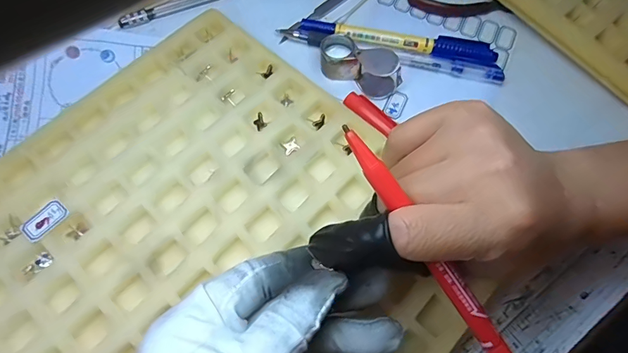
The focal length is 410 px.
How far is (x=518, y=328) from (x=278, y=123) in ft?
0.604

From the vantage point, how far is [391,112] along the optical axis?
0.286 metres

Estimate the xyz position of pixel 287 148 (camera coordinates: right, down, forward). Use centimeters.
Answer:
(-1.7, -1.8, 26.2)

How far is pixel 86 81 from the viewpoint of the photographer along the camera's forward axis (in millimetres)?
281

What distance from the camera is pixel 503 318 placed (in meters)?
0.235

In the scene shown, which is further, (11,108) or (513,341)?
(11,108)

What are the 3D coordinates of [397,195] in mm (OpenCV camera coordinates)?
(33, 8, 165)

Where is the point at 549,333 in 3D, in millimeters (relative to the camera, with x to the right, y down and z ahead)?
(131, 88, 232)

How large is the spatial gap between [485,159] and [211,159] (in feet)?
0.521

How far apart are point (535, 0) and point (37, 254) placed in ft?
1.199

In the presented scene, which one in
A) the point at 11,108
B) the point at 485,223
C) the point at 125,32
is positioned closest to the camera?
the point at 485,223

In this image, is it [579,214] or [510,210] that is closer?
[510,210]

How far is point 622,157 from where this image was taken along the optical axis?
21.4 cm

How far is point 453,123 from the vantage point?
6.98 inches

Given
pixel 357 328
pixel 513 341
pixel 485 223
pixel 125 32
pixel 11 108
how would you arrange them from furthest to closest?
pixel 125 32 > pixel 11 108 > pixel 513 341 > pixel 357 328 > pixel 485 223

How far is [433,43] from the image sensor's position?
0.300m

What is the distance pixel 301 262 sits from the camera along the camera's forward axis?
17.9 cm

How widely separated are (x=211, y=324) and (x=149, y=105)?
16.5 centimetres

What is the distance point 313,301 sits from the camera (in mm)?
166

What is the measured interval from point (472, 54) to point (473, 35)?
3.0 centimetres

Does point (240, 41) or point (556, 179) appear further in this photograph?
point (240, 41)

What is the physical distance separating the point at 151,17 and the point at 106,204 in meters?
0.154

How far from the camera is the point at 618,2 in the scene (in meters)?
0.309
